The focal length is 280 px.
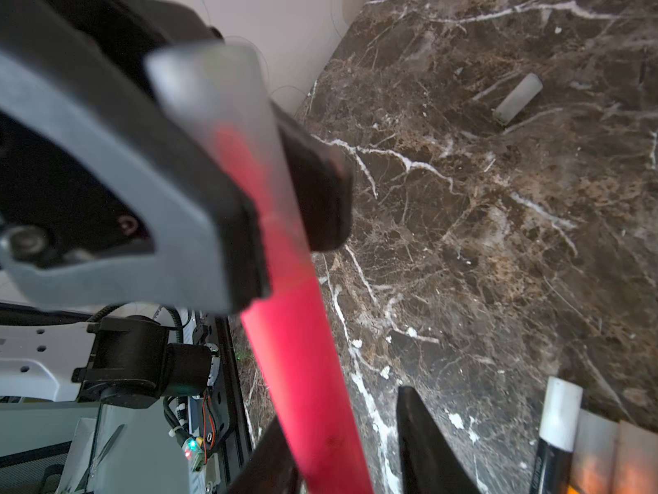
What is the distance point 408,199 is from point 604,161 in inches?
5.72

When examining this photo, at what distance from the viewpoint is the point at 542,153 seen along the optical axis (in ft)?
0.641

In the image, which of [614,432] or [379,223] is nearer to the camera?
[614,432]

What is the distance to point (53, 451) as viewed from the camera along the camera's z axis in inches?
47.21

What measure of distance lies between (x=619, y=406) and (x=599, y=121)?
0.548 feet

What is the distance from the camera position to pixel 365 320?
0.263 metres

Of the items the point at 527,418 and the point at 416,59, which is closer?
the point at 527,418

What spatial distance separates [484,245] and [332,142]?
0.868 ft

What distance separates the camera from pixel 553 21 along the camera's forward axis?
8.65 inches

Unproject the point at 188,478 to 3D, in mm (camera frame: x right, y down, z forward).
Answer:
(-185, 286, 384)

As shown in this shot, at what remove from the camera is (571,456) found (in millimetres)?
134

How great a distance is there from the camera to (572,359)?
0.151m

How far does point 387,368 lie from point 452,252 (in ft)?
0.349

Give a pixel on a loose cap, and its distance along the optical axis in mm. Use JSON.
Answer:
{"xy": [518, 97], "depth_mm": 210}

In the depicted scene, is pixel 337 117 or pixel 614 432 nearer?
pixel 614 432

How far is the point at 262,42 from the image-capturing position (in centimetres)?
49.9

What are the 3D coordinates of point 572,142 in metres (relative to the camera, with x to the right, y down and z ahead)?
(0.174, -0.070, 0.183)

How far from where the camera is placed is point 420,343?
0.218 metres
